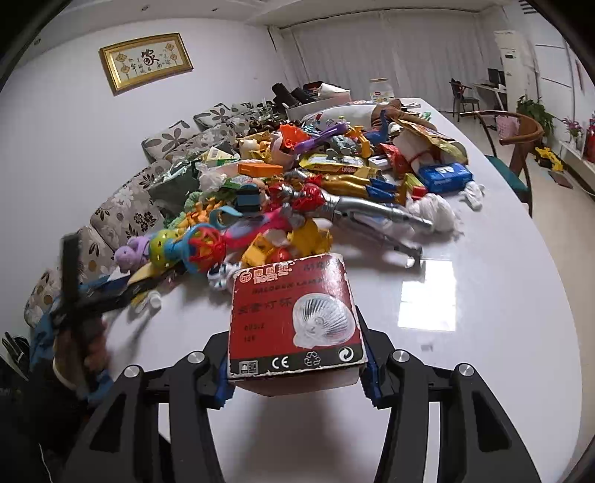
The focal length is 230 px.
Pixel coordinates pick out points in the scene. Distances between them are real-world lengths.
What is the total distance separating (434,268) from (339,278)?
0.498 ft

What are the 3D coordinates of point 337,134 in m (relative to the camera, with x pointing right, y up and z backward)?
(0.074, 0.201, -0.392)

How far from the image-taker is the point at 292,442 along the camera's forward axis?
4.48 inches

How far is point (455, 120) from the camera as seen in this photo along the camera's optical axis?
2.874 m

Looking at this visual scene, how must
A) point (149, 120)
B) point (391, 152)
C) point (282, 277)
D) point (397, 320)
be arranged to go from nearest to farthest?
point (282, 277) < point (397, 320) < point (391, 152) < point (149, 120)

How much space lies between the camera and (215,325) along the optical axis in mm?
220

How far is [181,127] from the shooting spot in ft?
5.585

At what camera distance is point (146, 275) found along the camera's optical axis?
29.5 centimetres

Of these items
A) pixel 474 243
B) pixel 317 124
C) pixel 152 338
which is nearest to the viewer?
pixel 474 243

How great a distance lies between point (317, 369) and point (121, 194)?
168.2 centimetres

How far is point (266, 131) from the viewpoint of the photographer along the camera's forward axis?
523 mm

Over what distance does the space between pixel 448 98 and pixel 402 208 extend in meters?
4.884

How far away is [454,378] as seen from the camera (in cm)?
5.6

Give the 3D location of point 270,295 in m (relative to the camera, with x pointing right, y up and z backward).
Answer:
(-0.011, -0.022, -0.092)

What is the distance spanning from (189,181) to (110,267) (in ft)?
3.751

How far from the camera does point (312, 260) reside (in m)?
0.101

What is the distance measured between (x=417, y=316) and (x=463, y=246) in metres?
0.102

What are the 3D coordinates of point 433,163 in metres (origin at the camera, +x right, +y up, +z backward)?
(0.214, 0.128, -0.301)

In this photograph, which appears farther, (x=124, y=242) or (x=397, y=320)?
(x=124, y=242)

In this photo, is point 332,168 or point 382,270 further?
point 332,168

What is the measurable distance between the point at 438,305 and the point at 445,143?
25.9 centimetres

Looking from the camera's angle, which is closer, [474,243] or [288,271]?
[288,271]

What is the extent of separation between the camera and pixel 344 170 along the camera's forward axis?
0.357m
